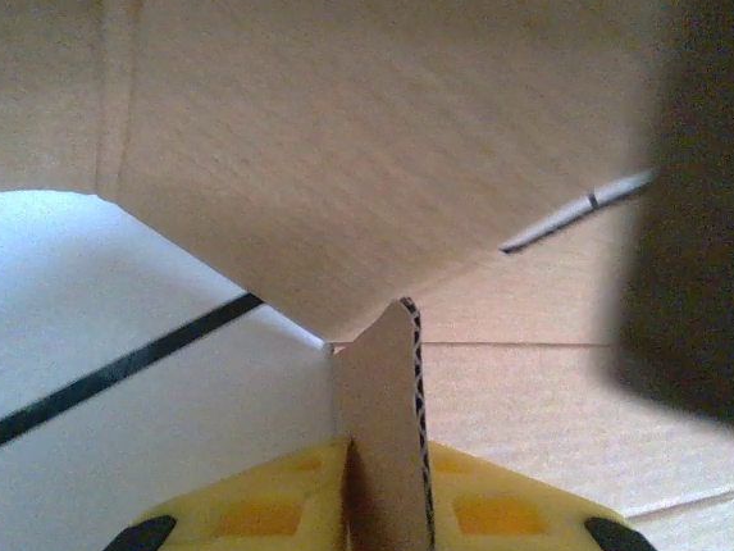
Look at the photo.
direct distance the surface at (x=45, y=379)–the surface at (x=32, y=400): 0.4 centimeters.
more remote of the surface at (x=665, y=417) and the surface at (x=45, y=379): The surface at (x=665, y=417).
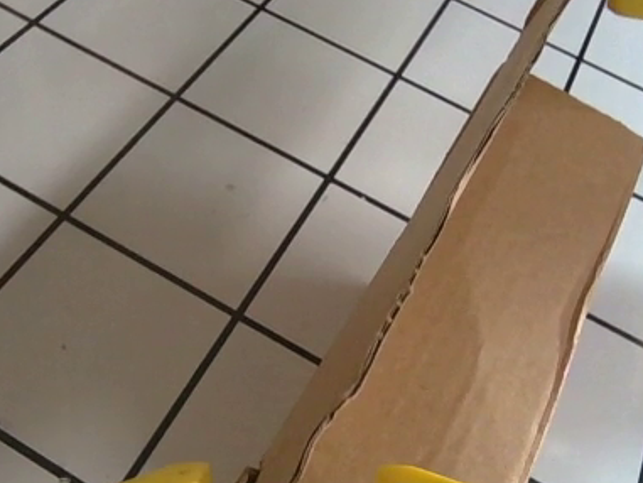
direct distance the surface at (x=373, y=162)–the surface at (x=39, y=306): 19.5 centimeters.
more remote of the surface at (x=466, y=206) and the surface at (x=199, y=414): The surface at (x=199, y=414).
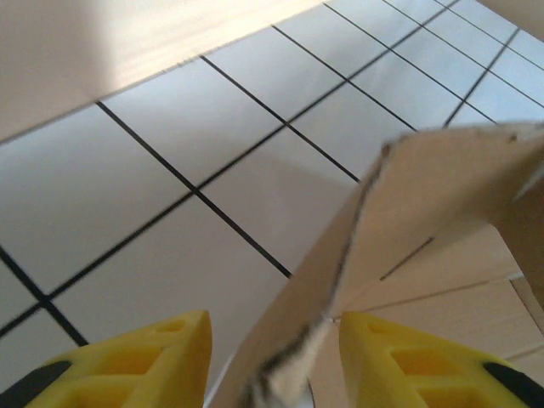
direct distance the surface at (x=125, y=121)–the surface at (x=296, y=104): 13.7 centimeters.
more remote of the surface at (x=109, y=342) and the surface at (x=116, y=59): The surface at (x=116, y=59).
